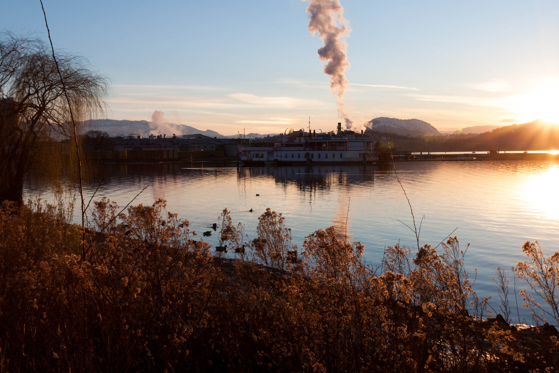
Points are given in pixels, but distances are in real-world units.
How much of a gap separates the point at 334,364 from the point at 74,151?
1728 centimetres

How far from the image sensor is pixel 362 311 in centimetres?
406

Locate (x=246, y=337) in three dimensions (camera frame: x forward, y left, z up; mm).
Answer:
(4168, 299, -1415)

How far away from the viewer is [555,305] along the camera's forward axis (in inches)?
195

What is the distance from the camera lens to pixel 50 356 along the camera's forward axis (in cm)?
350

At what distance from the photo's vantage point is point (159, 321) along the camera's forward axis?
4167mm

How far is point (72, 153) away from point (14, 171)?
2090 millimetres

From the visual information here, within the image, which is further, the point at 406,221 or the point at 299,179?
the point at 299,179

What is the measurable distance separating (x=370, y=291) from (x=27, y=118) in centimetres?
1670

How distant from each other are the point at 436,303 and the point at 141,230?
4.12 m

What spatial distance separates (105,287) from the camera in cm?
421

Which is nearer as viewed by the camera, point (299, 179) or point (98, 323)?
point (98, 323)

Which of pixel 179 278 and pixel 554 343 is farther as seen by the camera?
pixel 179 278

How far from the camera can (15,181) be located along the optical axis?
17331 millimetres

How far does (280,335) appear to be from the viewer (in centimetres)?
393

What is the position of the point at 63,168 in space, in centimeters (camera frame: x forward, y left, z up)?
(1935, 932, 81)

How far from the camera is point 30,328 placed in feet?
12.4

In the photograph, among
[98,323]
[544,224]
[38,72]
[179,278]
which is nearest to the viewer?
[98,323]

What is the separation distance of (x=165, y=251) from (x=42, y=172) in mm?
14061

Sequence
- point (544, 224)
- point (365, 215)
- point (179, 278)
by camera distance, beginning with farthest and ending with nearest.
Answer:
1. point (365, 215)
2. point (544, 224)
3. point (179, 278)

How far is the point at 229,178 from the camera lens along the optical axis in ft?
185

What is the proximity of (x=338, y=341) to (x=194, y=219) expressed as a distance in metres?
20.6

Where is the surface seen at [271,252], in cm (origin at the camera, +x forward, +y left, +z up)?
(753, 13, -113)
